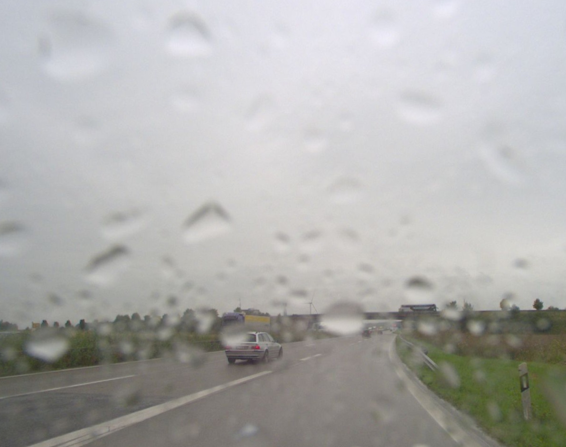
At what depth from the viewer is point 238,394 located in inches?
388

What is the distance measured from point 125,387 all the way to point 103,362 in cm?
988

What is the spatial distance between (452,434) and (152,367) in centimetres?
1383

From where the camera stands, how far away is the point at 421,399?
9406mm

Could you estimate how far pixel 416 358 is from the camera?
800 inches

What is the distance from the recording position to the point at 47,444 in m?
5.53

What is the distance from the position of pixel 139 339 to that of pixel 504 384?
1977 centimetres

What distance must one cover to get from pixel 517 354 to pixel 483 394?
16660 millimetres

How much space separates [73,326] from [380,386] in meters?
15.5

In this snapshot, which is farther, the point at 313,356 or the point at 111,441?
the point at 313,356

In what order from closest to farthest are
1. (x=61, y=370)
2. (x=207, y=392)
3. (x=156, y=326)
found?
(x=207, y=392)
(x=61, y=370)
(x=156, y=326)

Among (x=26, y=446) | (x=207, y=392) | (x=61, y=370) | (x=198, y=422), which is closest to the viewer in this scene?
(x=26, y=446)

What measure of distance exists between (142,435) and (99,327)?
1838cm

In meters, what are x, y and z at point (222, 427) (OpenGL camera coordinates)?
(-0.92, -3.02, -6.55)

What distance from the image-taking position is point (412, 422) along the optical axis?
698cm

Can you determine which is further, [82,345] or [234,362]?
[82,345]

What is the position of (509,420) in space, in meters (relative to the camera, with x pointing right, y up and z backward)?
(3.58, -3.03, -6.68)

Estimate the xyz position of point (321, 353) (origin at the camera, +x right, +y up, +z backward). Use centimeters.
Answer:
(243, -799, -2789)

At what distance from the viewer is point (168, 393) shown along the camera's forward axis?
10.1 metres

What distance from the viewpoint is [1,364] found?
15.0m

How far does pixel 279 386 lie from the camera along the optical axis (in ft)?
37.9

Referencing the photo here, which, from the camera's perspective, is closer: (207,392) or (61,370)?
(207,392)

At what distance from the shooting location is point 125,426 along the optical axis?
6.68m
